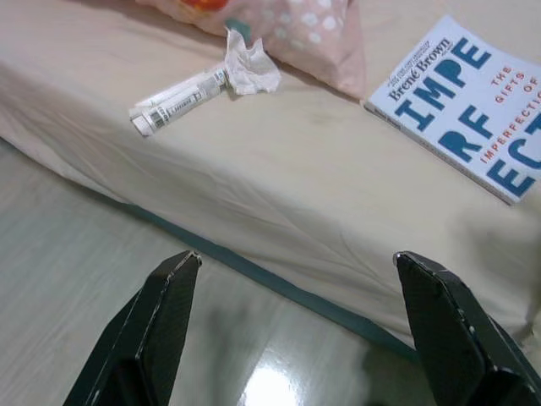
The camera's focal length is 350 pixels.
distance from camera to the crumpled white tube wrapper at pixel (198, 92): 408 mm
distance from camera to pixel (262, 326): 720 mm
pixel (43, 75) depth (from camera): 422 mm
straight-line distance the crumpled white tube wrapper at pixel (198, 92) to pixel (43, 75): 200 mm
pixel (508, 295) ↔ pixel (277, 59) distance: 368 mm
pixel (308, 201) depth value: 366 mm
